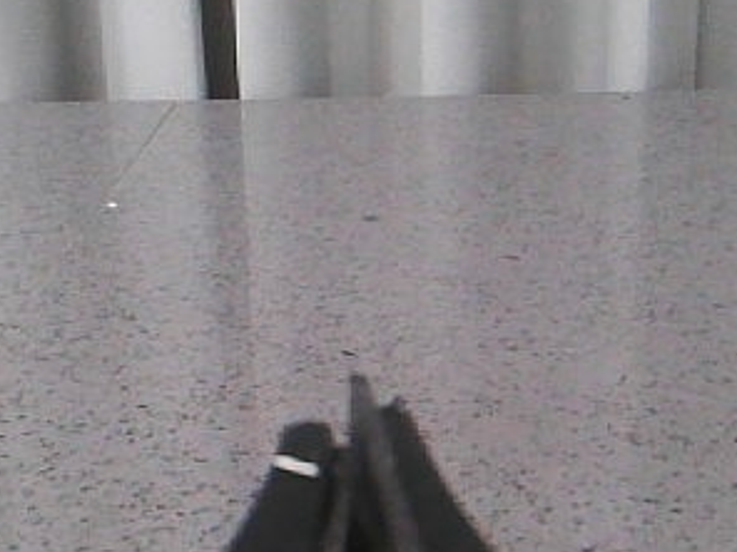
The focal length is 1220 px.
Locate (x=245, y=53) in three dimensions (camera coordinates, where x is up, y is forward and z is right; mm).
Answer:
(138, 747, -76)

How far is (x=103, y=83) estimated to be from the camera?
0.784 meters

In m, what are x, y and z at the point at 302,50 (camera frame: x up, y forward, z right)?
(0.138, 0.744, -0.040)

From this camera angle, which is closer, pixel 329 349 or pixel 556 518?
pixel 556 518

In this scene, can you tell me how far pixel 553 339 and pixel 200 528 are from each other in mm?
152

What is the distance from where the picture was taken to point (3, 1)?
748mm

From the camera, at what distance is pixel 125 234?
1.719ft

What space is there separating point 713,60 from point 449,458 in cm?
47.7

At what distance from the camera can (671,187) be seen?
567 mm

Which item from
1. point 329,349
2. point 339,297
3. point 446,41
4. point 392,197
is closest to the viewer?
point 329,349

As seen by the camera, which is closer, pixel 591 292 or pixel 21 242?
pixel 591 292

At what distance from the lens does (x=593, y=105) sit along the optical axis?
0.715m

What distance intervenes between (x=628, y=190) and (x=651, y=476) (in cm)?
24.7

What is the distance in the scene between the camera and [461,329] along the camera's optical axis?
16.86 inches

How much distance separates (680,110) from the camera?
2.289ft

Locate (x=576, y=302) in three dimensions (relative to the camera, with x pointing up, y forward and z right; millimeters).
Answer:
(-9, 449, 75)

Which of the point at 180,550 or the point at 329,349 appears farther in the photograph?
the point at 329,349

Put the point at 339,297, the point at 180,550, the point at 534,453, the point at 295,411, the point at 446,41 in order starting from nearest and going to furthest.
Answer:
the point at 180,550
the point at 534,453
the point at 295,411
the point at 339,297
the point at 446,41

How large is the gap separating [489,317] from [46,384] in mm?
153

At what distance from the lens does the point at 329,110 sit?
0.717 meters

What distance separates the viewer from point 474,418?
0.371 metres

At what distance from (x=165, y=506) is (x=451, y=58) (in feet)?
1.486

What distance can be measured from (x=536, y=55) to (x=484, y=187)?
198mm
